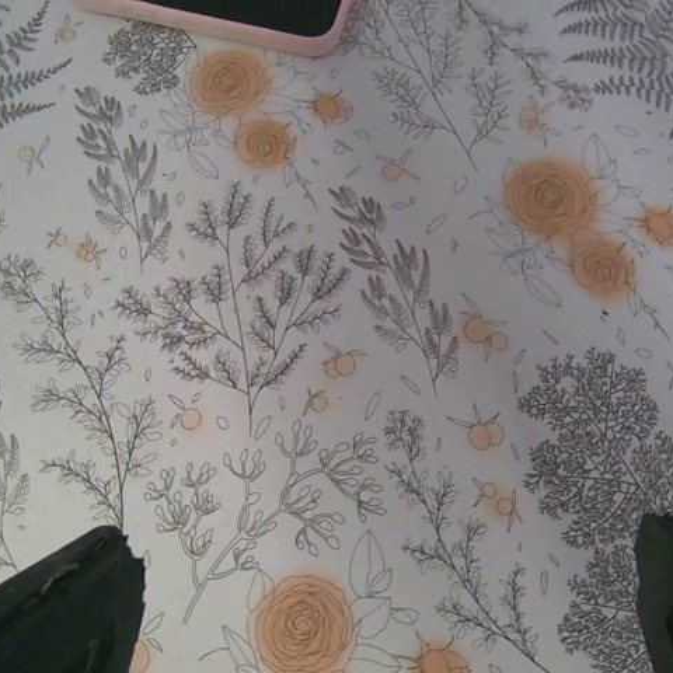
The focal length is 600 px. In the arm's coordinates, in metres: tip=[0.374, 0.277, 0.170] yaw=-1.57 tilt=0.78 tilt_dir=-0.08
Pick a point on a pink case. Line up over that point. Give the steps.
Pink case: pixel (303, 45)
Going straight down, the gripper lands at: (365, 552)
Gap right in the picture ≈ -0.034 m
Gap up in the picture ≈ 0.244 m
Picture right, in the arm's axes = (cos(yaw), sin(yaw)) = (cos(-1.57), sin(-1.57)) = (0.001, -1.000)
Picture up, in the arm's axes = (-sin(yaw), cos(yaw)) = (1.000, 0.001)
Move = gap right × picture right + gap up × picture up = -0.034 × (0.001, -1.000) + 0.244 × (1.000, 0.001) = (0.244, 0.034) m
New position = tip + move = (0.374, 0.277) + (0.244, 0.034) = (0.618, 0.311) m
Distance to move = √(0.244² + 0.034²) = 0.246 m
Lined up to begin with (within 0.02 m)? 0.246 ≥ 0.02, so no
